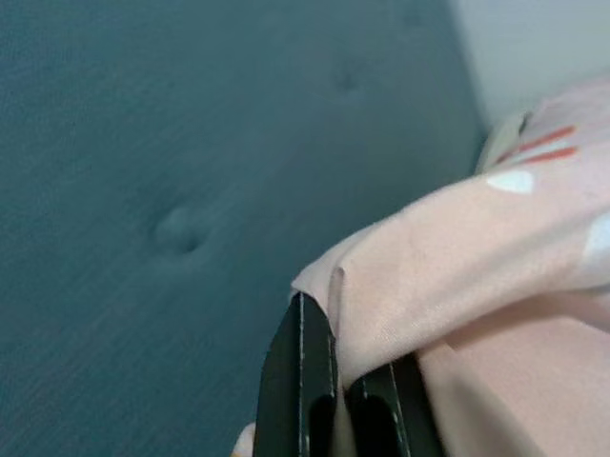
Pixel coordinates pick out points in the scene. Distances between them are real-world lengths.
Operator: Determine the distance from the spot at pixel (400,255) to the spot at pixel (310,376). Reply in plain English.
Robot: I get 33 mm.
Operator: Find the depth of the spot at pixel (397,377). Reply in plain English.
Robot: Estimated at 72 mm.
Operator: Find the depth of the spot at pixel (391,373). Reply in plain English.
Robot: The depth is 72 mm.
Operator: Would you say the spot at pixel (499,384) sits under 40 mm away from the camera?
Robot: No.
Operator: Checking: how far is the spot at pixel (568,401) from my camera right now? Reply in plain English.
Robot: Roughly 91 mm from the viewpoint.
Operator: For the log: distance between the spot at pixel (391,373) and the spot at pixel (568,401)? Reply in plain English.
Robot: About 51 mm.
